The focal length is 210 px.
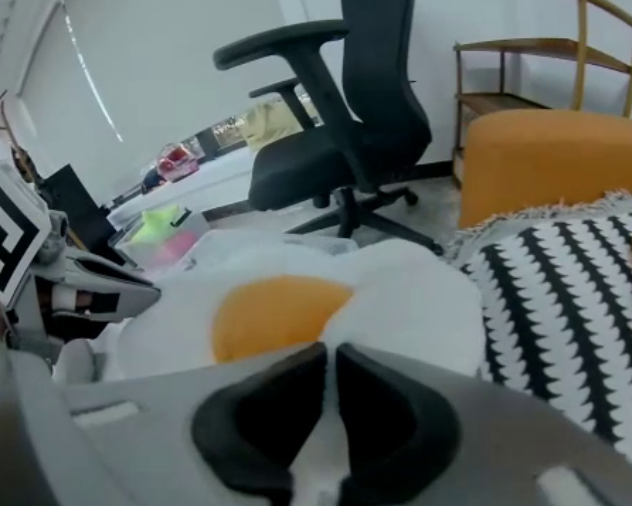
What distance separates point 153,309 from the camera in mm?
184

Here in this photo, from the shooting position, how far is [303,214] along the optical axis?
1.17 m

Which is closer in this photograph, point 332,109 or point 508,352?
point 508,352

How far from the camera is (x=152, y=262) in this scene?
4.301 ft

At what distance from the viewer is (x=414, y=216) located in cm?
89.9

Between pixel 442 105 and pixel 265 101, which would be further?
pixel 265 101

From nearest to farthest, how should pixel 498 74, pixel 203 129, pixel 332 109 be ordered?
pixel 332 109 < pixel 498 74 < pixel 203 129

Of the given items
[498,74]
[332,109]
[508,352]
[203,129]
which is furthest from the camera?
[203,129]

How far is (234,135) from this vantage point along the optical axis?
4.347ft

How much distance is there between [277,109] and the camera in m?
0.98

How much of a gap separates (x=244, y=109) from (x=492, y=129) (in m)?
1.22

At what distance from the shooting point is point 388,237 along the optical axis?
829 millimetres

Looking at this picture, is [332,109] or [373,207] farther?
[373,207]

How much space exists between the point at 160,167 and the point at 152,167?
30.9 cm

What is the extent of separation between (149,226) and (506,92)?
196.8 centimetres

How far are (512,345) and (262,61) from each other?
52.42 inches

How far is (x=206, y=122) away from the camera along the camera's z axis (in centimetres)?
111.8

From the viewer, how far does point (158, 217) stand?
110.2cm

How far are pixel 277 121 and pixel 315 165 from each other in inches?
29.25

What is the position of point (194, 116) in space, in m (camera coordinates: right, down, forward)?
(-0.762, -0.823, 1.100)

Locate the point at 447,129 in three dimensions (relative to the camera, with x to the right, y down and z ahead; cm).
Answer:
(62.4, -59.4, 83.1)

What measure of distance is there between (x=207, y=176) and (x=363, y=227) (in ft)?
3.54

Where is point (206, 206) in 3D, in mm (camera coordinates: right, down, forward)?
(-815, -337, 1488)
